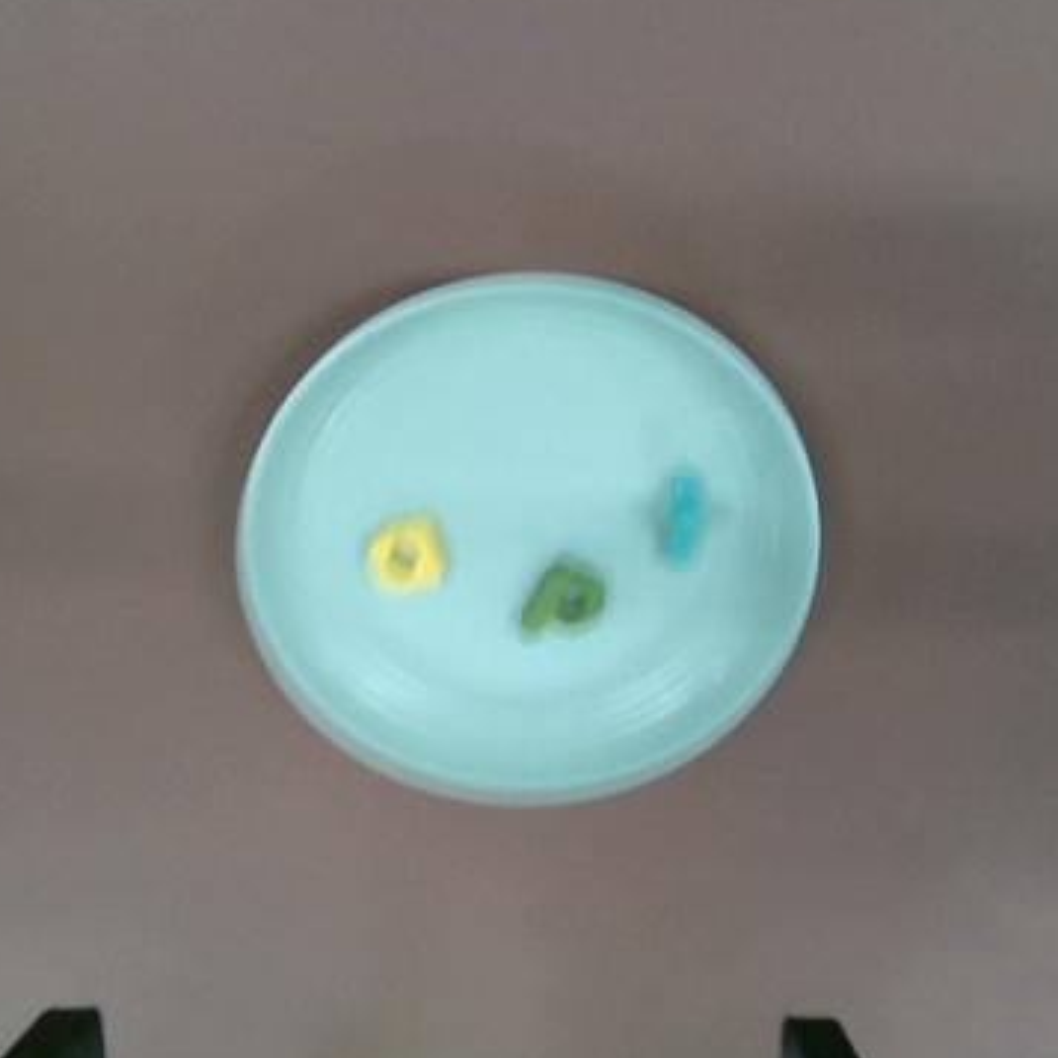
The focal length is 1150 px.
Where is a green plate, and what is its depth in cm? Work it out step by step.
Position in the image: (466, 383)
Edge pixels: (238, 539), (819, 539)
Span in pixels = 819 - 238 = 581 px
Physical span: about 20.0 cm
Distance = focal length * physical span / span in pixels = 1150 * 20.0 / 581 = 39.6 cm
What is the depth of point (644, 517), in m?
0.410
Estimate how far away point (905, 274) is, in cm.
37.0
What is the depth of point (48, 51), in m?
0.338
